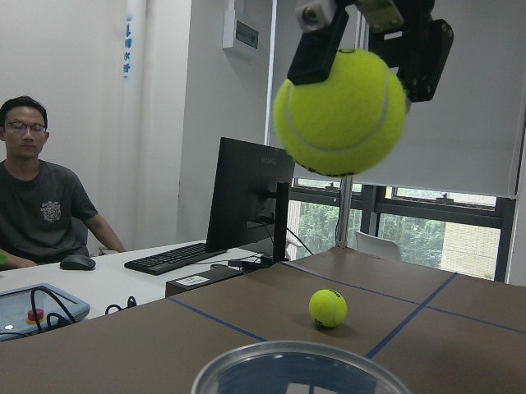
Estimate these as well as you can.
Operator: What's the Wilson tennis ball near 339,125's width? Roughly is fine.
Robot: about 7 centimeters
